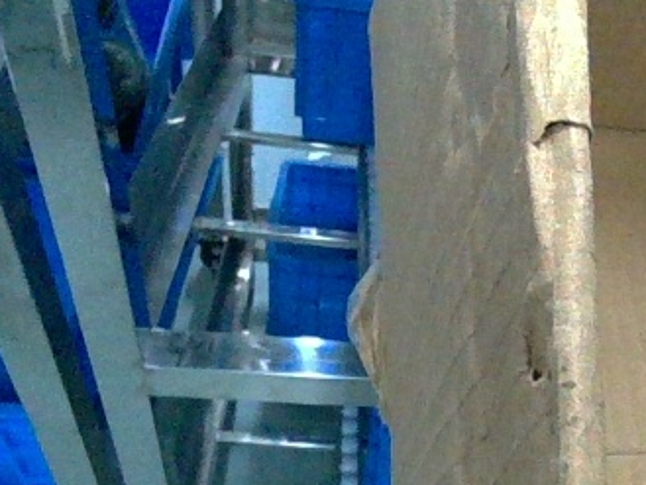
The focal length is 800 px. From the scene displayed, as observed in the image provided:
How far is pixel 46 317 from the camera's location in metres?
0.604

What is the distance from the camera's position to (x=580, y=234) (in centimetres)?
7.7

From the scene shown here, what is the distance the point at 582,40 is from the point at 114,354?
0.563 meters

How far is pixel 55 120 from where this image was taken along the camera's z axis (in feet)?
1.581

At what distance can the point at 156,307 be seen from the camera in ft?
2.253

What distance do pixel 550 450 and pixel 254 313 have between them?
1.308 meters

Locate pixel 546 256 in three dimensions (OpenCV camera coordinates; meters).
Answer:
(0.022, 0.001, 0.077)

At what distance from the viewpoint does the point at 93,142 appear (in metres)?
0.489

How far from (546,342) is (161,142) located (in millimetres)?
806

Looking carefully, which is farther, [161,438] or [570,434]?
[161,438]

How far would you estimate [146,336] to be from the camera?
0.639 meters

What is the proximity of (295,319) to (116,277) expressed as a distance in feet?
2.264

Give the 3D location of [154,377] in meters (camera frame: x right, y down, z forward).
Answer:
(-0.126, 0.104, 0.628)

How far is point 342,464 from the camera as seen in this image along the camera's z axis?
1.066 meters

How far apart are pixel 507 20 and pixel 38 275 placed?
0.536 meters

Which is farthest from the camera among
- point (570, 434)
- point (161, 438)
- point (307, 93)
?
point (307, 93)

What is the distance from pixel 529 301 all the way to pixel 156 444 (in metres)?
0.652

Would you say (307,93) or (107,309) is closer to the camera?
(107,309)

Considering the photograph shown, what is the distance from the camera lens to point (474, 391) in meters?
0.110

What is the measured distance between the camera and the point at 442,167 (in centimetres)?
13.6

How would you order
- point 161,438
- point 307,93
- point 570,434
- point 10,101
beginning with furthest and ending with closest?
point 307,93 → point 161,438 → point 10,101 → point 570,434

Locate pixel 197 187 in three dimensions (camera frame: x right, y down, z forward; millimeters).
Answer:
(-127, -56, 886)
